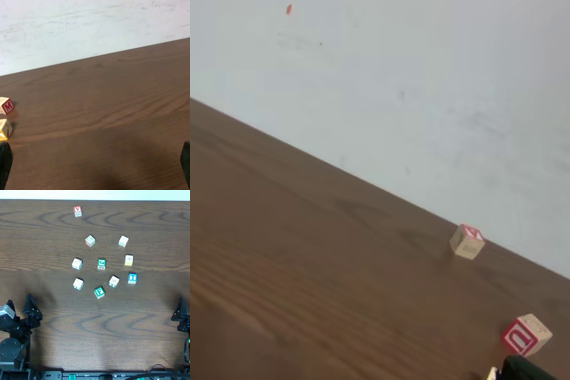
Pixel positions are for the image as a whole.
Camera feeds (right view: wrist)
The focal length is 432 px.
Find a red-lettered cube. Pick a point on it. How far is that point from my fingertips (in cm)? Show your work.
Where the fingertips would meet: pixel (339, 377), depth ≈ 9.5 cm
Red-lettered cube: pixel (469, 241), depth ≈ 52.9 cm
Ahead = object depth − fingertip depth = 52.9 − 9.5 = 43.4 cm
Right of the fingertips ≈ 15.6 cm
Down from the fingertips ≈ -1.3 cm
Distance = √(ahead² + right² + down²) = √(43.4² + 15.6² + (-1.3)²) = 46.1 cm
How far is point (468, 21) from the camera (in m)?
0.499
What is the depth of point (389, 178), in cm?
59.4
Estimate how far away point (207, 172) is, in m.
0.460
